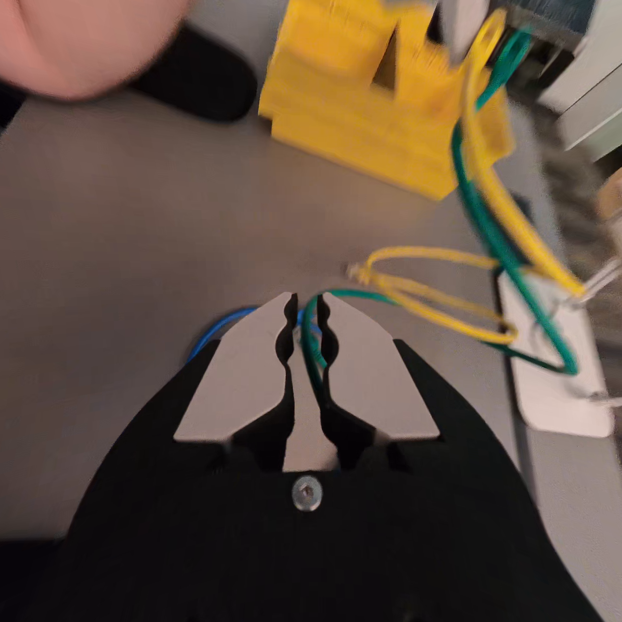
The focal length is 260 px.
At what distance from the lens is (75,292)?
0.719 feet

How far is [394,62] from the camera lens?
338 millimetres

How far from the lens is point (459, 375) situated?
12.32 inches

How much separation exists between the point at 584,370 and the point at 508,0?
0.444 meters

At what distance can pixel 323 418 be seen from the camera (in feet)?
0.262

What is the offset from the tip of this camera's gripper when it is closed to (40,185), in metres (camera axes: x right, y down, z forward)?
(-0.243, -0.107, 0.090)

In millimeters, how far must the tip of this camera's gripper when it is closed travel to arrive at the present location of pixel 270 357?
63

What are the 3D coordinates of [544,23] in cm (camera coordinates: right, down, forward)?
(12.7, -15.7, 14.2)

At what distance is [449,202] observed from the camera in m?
0.407

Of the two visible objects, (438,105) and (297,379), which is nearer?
(297,379)

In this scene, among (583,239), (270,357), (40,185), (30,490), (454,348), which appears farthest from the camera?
(583,239)

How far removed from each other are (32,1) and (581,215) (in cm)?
301.8

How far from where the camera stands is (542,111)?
2452 mm

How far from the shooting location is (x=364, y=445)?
0.068m

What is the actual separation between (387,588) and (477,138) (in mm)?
160

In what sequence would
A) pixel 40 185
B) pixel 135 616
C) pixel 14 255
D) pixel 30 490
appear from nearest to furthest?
pixel 135 616 → pixel 30 490 → pixel 14 255 → pixel 40 185

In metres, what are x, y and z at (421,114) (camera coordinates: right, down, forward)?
(0.119, -0.211, 0.281)

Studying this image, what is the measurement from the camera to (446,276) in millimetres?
356

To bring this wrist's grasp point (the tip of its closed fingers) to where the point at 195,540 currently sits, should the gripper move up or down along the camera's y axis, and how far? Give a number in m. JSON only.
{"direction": "down", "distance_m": 0.046}

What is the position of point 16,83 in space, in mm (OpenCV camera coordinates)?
(-268, -207, 237)

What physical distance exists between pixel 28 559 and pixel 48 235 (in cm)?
23.2

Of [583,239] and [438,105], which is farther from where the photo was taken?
[583,239]

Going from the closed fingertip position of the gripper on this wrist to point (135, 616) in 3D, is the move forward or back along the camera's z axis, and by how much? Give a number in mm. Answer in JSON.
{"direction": "back", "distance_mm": 108}

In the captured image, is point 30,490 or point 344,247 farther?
point 344,247

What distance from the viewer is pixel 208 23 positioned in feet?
1.196

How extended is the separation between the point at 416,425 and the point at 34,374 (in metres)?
0.267

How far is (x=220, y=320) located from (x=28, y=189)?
20.3 cm
